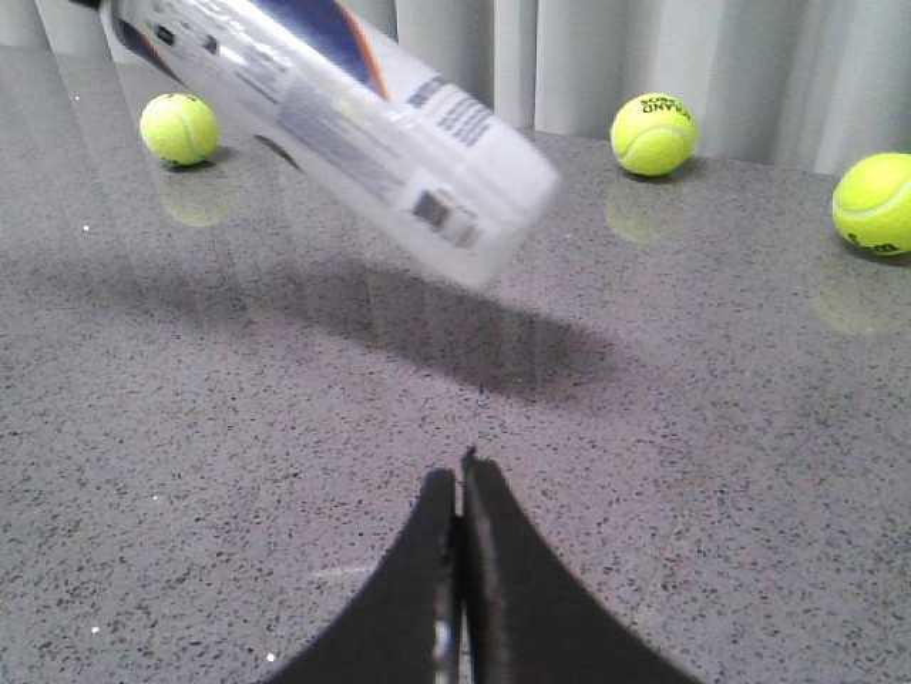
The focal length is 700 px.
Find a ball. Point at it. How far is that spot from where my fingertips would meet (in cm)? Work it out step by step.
Where the fingertips would meet: at (468, 518), depth: about 11.7 cm
Ball: at (652, 128), depth: about 57.1 cm
Ahead = object depth - fingertip depth = 57.1 - 11.7 = 45.4 cm
Right of the fingertips: about 16.1 cm
Down from the fingertips: about -19.1 cm
Total distance = sqrt(ahead^2 + right^2 + down^2) = sqrt(45.4^2 + 16.1^2 + (-19.1)^2) = 51.8 cm
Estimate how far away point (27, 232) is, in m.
0.562
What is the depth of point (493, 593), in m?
0.077
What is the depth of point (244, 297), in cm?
47.5
